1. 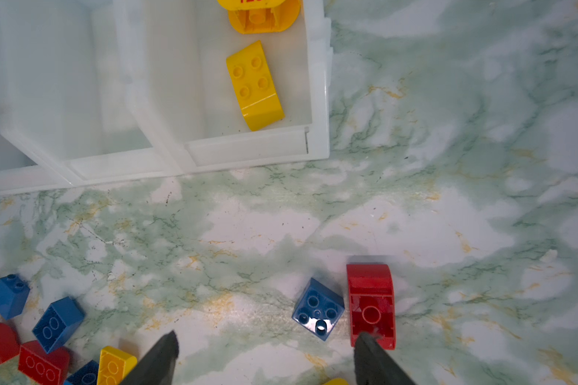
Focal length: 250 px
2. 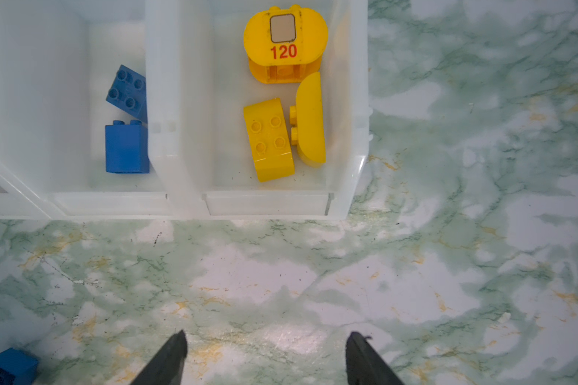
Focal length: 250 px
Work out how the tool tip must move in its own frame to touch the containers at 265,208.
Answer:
That's 0.2 in right, 0.0 in up and 4.1 in forward.
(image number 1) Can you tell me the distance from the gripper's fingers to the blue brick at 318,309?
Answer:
4.7 in.
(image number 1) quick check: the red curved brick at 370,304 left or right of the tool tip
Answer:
Going by the photo, right.
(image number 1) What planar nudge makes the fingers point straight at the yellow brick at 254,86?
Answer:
Roughly 0.2 in left and 3.1 in up.
